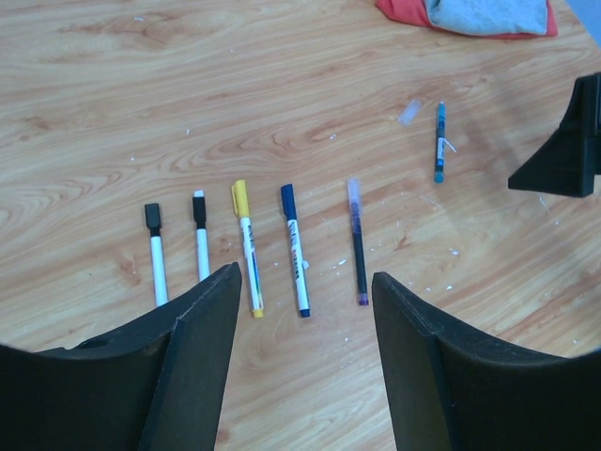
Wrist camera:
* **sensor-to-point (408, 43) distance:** 511 millimetres
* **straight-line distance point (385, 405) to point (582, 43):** 653 millimetres
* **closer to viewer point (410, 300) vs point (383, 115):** Point (410, 300)
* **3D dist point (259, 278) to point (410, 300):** 272 millimetres
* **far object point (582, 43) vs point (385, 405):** Point (582, 43)
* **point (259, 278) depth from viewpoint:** 364 millimetres
